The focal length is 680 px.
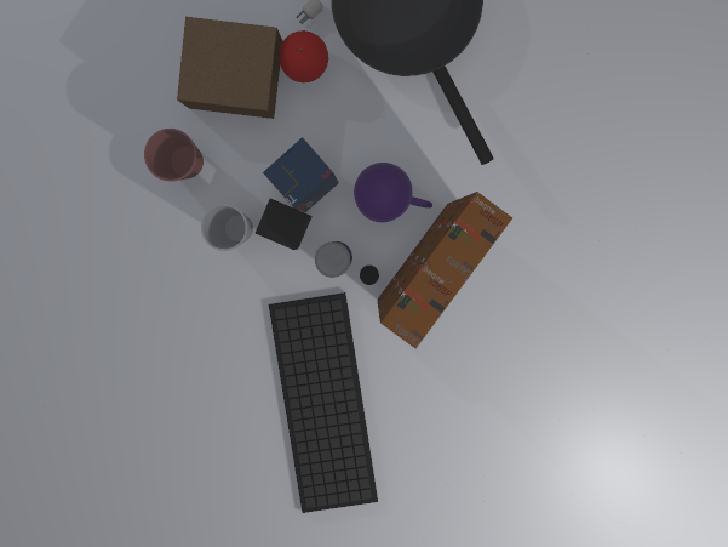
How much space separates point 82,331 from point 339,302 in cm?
43.9

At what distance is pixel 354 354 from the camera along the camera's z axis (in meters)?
1.13

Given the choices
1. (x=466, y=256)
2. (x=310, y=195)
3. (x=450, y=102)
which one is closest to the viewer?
(x=466, y=256)

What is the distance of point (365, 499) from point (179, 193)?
599mm

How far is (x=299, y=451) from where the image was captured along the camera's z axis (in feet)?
3.73

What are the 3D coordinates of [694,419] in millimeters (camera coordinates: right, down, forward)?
(558, 245, 1148)

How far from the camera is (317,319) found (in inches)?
44.33

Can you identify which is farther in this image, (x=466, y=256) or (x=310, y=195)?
(x=310, y=195)

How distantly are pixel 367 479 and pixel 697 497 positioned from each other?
1.840ft

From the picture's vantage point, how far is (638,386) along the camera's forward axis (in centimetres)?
114.6

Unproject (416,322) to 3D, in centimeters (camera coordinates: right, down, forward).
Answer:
(6.4, 5.9, 83.2)

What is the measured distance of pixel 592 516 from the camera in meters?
1.16

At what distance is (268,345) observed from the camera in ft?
3.76

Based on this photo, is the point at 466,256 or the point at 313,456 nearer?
the point at 466,256

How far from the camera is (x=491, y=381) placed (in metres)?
1.15

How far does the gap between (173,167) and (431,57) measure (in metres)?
0.46

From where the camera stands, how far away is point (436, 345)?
3.754 ft

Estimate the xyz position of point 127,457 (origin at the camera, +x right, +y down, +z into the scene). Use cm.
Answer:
(-40.4, 31.4, 115.8)

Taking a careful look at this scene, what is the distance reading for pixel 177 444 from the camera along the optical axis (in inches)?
45.53

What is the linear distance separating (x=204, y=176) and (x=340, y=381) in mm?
411

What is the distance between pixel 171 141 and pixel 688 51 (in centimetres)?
85.5

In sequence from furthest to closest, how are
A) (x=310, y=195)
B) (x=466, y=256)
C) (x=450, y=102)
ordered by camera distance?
(x=450, y=102) > (x=310, y=195) > (x=466, y=256)
